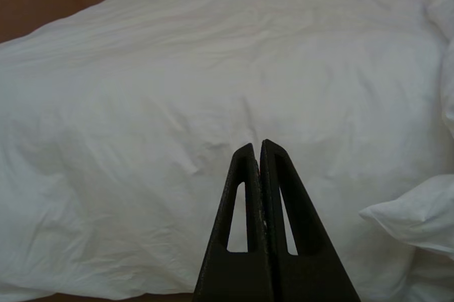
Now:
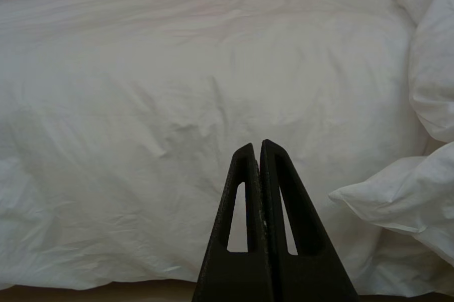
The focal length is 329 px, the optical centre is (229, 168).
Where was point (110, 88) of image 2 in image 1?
[147, 109]
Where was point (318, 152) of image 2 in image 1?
[348, 169]
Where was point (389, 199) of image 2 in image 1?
[422, 218]
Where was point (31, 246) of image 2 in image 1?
[73, 257]
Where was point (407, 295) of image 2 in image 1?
out of view
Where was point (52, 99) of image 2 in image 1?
[95, 119]
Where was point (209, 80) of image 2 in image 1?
[240, 100]
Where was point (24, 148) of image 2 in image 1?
[69, 165]
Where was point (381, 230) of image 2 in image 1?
[415, 249]
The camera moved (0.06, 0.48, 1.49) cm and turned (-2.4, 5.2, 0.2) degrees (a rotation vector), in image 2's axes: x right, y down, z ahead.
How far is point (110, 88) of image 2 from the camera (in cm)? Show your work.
In image 1: (147, 109)
Lens distortion: small
With the camera's turn undone = (147, 109) rotated by (2.4, -5.2, -0.2) degrees = (113, 93)
Shift in y = 93 - 88 = 5 px, too small to triangulate
Estimated depth ~ 47.2 cm
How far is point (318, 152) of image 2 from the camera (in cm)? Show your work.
In image 1: (348, 169)
Lens distortion: small
With the camera's turn undone = (348, 169) rotated by (2.4, -5.2, -0.2) degrees = (315, 155)
Shift in x = 315 - 318 = -3 px, too small to triangulate
Estimated depth ~ 46.8 cm
